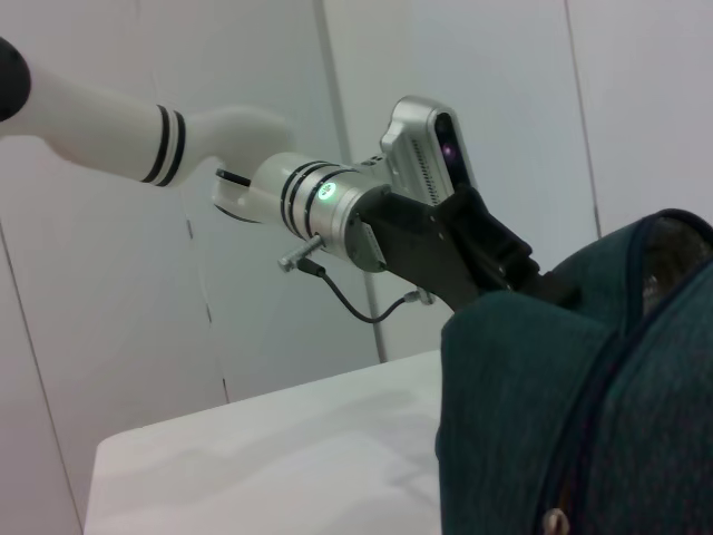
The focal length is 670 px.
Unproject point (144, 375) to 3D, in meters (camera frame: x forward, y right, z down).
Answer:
(1.493, -0.484, 0.233)

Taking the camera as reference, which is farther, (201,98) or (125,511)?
(201,98)

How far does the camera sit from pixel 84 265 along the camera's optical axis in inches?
56.58

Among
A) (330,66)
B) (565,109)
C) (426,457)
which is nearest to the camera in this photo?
(426,457)

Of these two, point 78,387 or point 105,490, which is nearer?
point 105,490

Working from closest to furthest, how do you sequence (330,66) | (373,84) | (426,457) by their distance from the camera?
(426,457), (373,84), (330,66)

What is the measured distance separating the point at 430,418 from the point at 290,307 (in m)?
0.960

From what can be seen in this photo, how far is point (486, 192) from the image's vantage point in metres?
0.906

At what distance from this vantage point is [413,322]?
132.7 cm

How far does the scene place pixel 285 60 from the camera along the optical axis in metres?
1.427

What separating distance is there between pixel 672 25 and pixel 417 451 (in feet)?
1.367

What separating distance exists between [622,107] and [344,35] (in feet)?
2.479

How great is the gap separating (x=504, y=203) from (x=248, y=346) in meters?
0.825

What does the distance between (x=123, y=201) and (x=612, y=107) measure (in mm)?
1073

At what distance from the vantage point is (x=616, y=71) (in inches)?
25.49

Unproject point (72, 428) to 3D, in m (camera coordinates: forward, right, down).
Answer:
(1.482, -0.634, 0.346)

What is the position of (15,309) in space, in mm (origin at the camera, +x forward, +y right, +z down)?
(1424, -730, 83)

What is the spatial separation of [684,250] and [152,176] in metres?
0.309

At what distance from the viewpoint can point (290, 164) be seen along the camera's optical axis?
422mm

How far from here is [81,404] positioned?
4.850ft

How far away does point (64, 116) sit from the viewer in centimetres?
38.6

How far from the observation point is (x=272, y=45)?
4.650ft

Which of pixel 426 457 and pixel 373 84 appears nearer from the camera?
pixel 426 457
